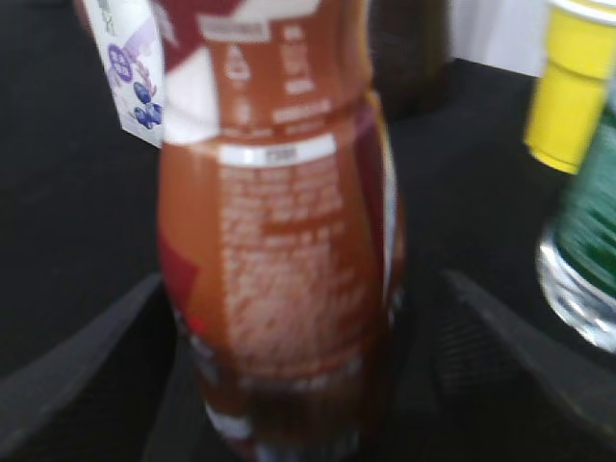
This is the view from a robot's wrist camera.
1. What's the depth of the surface at (477, 142) in this frame? Round it.
Roughly 9 inches.
2. Depth reading at the bottle near (290, 250)? Round it.
Roughly 3 inches.
3. The surface at (388, 99) is how far from the camera? Round it.
Roughly 10 inches.
